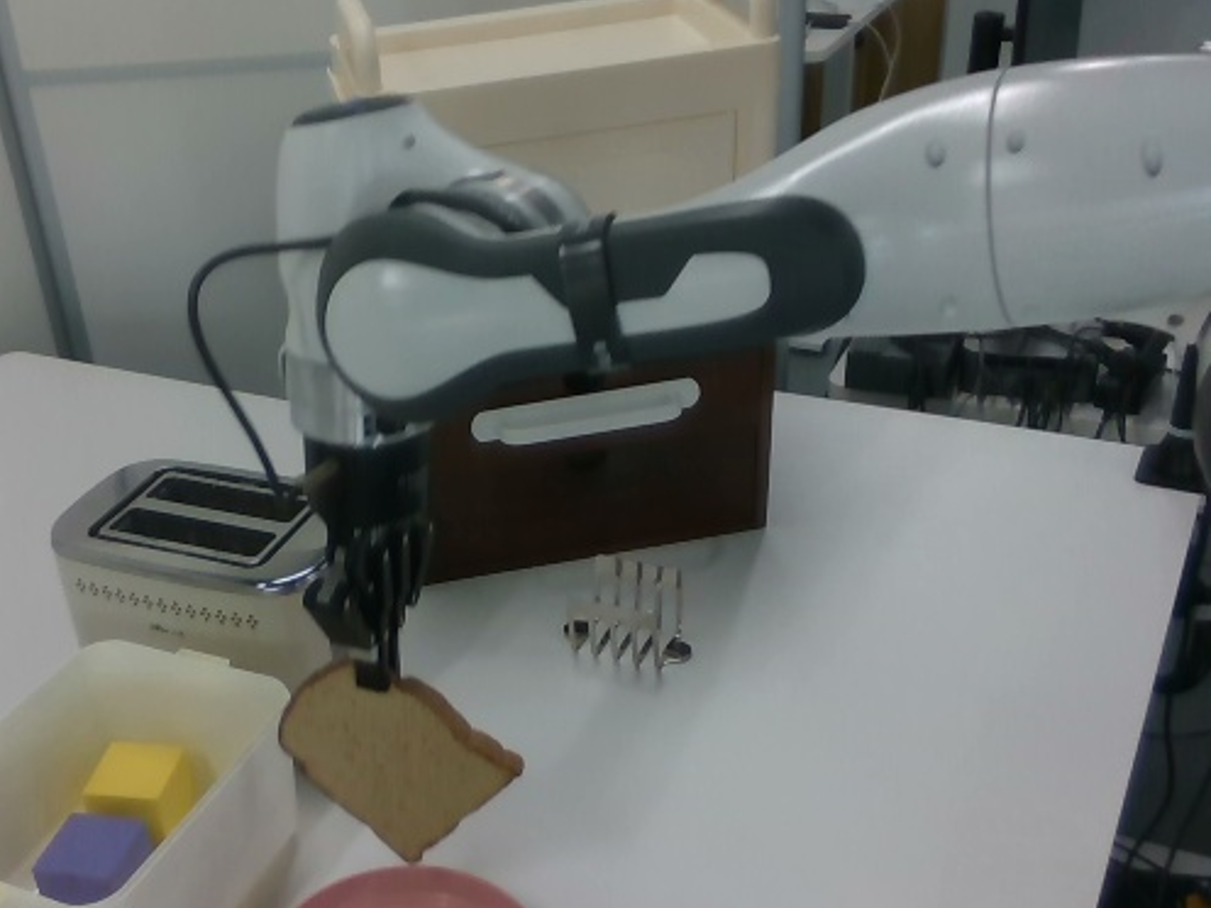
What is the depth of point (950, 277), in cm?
62.5
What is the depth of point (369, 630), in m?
0.91
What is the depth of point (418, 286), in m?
0.68
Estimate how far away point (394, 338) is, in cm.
68.9
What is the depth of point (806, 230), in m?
0.62
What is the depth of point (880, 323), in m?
0.65
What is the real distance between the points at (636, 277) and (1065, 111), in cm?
18.1
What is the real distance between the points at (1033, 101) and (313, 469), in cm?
43.4
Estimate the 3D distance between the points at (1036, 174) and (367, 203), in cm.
33.4
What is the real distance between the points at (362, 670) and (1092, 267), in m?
0.50
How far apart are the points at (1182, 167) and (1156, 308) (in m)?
0.07
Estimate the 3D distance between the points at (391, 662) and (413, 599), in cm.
4.3
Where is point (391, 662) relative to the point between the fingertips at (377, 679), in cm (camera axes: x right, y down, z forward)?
1.0, -1.1, -0.5
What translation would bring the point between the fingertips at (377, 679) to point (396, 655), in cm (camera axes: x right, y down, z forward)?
1.3, -1.6, -0.8
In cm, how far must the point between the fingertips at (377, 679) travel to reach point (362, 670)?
2.4
